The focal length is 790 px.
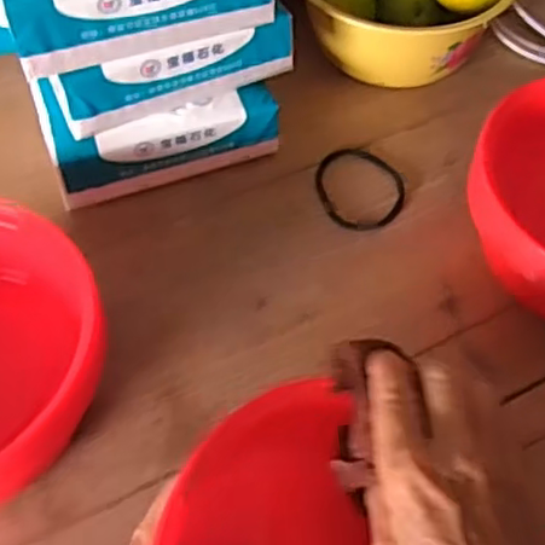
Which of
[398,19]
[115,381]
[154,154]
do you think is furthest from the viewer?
[398,19]

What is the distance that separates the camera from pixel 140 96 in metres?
0.511

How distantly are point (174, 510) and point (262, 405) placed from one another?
0.201 ft

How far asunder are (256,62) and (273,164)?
3.33 inches

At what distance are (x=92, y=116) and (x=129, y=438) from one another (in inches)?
7.83

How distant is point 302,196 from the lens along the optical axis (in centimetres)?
57.2

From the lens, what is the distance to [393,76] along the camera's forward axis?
598mm

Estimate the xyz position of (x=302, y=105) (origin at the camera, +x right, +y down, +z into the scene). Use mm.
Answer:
(24, -130, 608)

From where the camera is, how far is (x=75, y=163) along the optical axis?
0.531 metres

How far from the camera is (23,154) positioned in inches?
23.71

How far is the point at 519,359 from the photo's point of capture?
501 millimetres

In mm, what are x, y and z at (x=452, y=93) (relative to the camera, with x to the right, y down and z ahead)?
(149, -147, 635)

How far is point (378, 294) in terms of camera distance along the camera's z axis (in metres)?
0.524

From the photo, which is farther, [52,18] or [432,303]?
[432,303]

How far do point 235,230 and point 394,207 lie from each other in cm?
11.4

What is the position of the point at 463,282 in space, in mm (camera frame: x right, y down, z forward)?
(127, 6, 527)

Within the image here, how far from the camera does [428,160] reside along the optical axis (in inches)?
23.13

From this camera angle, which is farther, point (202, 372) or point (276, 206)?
point (276, 206)

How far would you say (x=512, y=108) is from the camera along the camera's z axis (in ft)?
1.625

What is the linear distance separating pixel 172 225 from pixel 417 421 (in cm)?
25.1

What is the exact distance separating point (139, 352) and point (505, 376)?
0.225 m

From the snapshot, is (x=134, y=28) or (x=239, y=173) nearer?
(x=134, y=28)

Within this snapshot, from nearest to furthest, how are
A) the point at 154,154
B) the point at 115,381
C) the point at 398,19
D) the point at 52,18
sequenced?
the point at 52,18 → the point at 115,381 → the point at 154,154 → the point at 398,19
